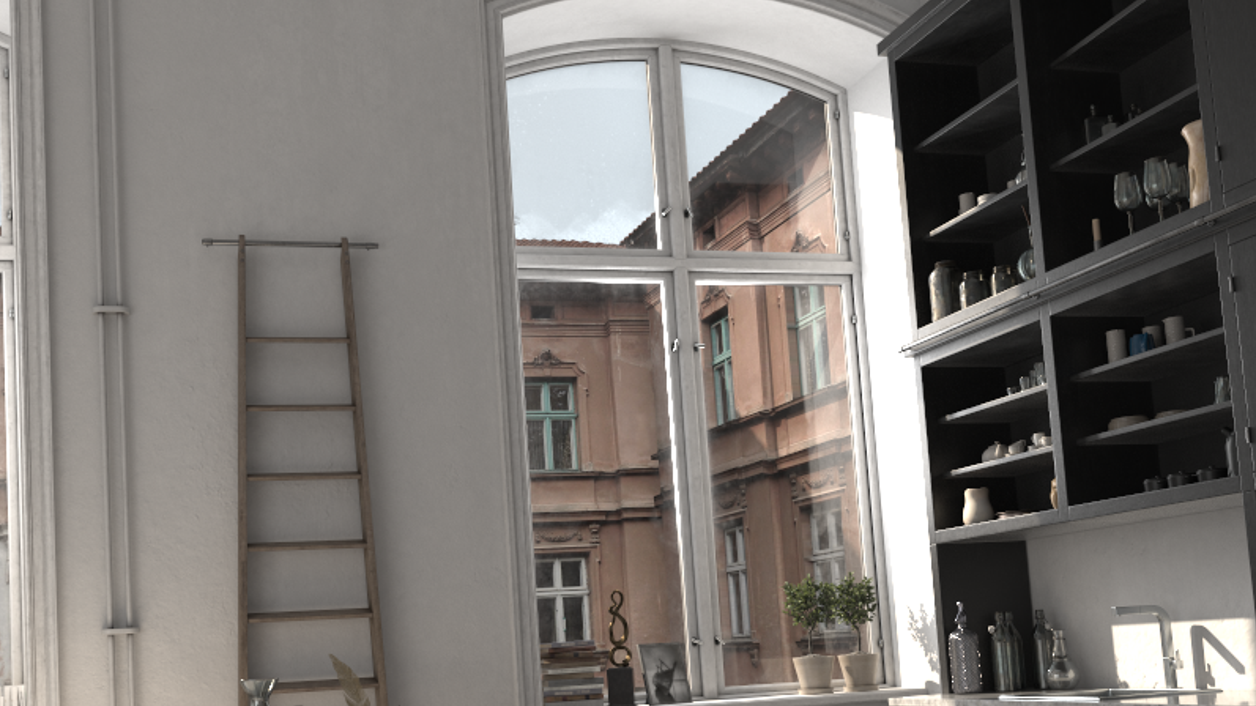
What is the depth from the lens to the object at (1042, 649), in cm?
530.6
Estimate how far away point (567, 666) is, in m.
5.730
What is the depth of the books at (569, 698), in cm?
571.3
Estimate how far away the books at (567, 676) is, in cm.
573.6
